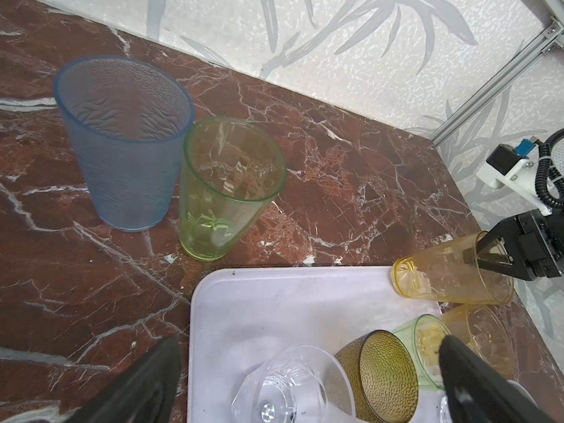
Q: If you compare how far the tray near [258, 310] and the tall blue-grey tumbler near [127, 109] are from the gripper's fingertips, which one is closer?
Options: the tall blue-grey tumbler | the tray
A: the tray
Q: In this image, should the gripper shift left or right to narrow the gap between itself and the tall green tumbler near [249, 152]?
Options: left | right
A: left
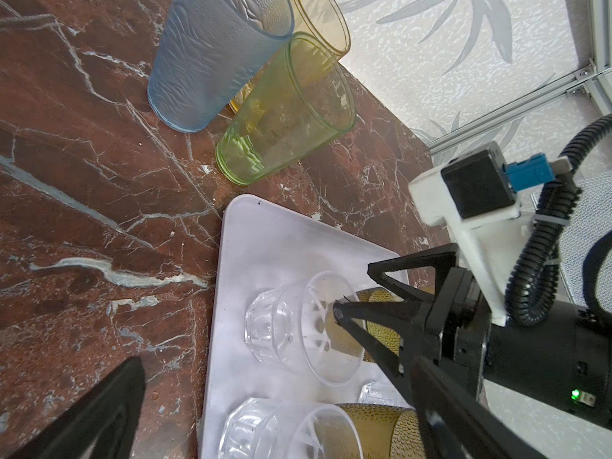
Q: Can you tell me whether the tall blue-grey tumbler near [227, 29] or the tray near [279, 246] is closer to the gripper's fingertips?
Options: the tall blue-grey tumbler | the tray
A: the tall blue-grey tumbler
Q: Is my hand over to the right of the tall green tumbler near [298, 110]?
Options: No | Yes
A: No
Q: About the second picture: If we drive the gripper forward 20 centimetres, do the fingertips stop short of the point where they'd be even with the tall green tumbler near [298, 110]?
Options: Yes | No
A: No
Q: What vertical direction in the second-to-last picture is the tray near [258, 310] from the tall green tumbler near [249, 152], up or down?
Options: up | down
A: down
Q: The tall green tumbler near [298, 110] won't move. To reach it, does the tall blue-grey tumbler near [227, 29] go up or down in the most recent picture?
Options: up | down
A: down
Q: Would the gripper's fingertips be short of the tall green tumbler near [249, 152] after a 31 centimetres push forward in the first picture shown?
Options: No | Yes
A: No
